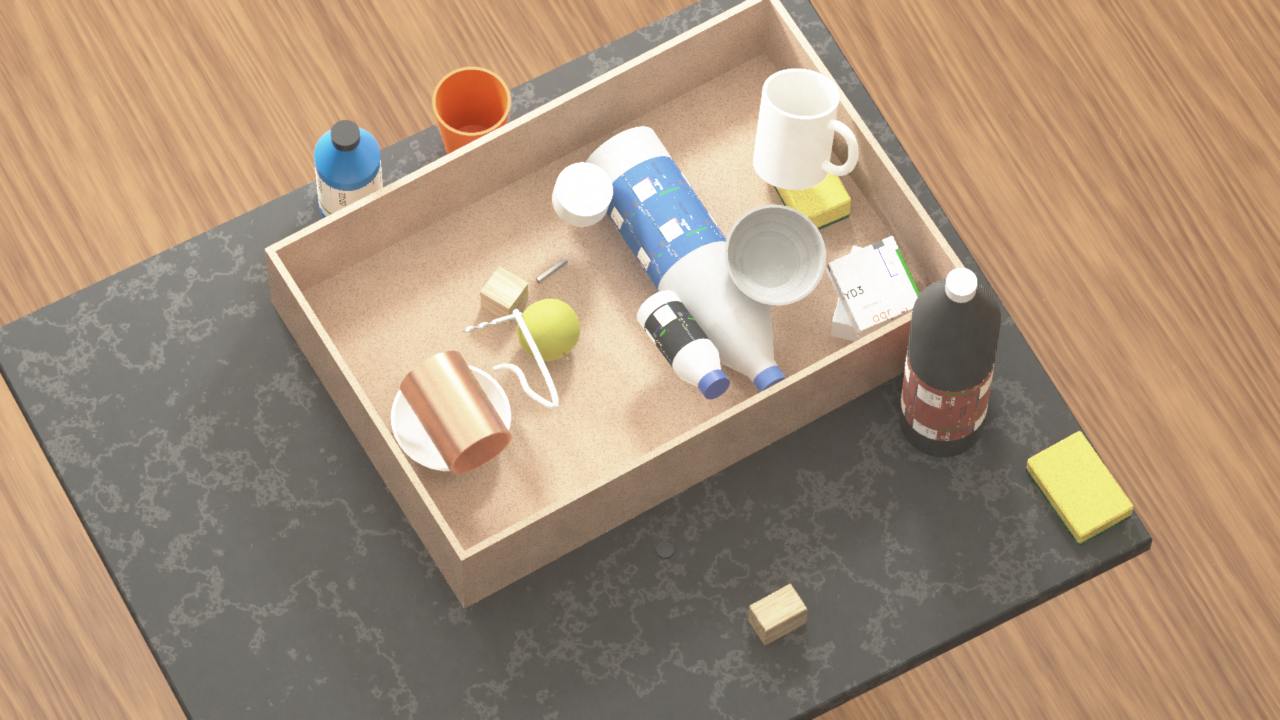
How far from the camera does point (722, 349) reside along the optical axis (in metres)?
5.268

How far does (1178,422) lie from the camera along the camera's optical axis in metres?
6.186

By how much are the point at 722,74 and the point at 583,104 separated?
7.59 inches

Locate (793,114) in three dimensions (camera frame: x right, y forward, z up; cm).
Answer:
(15.8, 533.2, 25.2)

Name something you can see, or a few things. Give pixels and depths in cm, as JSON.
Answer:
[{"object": "cap", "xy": [582, 194], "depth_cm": 530.2}, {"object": "mug", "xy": [455, 412], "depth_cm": 517.3}]

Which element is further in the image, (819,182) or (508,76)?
(508,76)

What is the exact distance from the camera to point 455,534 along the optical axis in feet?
17.196

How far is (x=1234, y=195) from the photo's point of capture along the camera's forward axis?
6321mm

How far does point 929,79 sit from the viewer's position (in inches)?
251.48

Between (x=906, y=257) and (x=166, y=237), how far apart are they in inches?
48.75

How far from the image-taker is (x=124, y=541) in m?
5.238

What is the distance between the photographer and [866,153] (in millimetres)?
5336

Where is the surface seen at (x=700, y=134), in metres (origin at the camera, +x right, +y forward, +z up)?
(0.064, 5.445, 0.237)

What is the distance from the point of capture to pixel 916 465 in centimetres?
528.3

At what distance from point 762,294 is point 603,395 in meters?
0.195

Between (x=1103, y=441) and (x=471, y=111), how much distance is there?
1.104 metres
